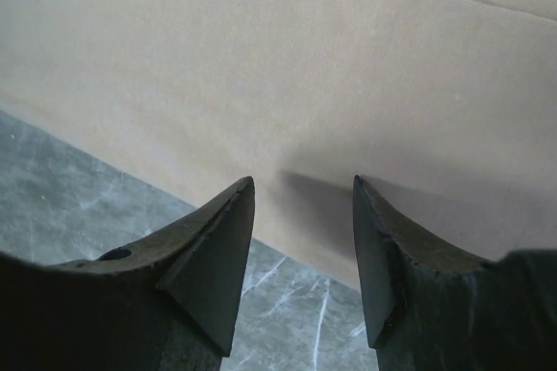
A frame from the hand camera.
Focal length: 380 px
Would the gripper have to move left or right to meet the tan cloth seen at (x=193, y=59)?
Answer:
left
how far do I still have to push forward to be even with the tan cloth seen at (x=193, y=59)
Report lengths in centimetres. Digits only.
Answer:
5.5
